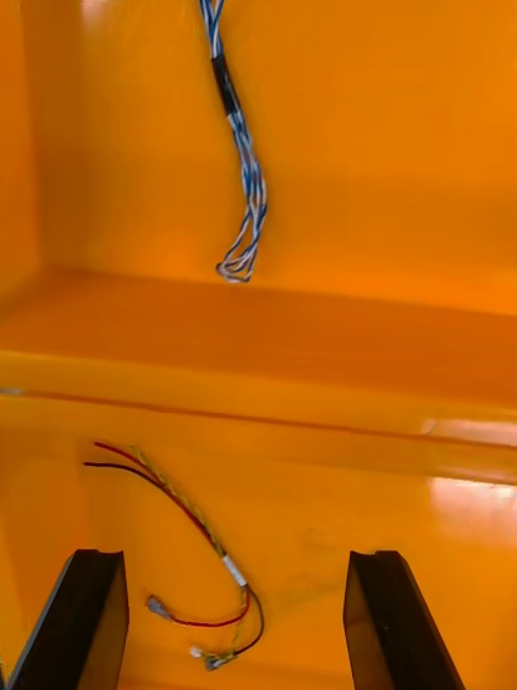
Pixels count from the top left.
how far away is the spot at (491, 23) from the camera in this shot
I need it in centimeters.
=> 16.2 centimeters from the camera.
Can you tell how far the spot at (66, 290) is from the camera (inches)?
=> The spot at (66, 290) sits about 7.8 inches away.
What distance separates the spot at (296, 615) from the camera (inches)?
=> About 12.2 inches.
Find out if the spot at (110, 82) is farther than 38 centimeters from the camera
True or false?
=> False
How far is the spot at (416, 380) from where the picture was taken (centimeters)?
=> 16.6 centimeters from the camera.
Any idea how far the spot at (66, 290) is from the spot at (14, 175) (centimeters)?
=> It's about 4.8 centimeters.
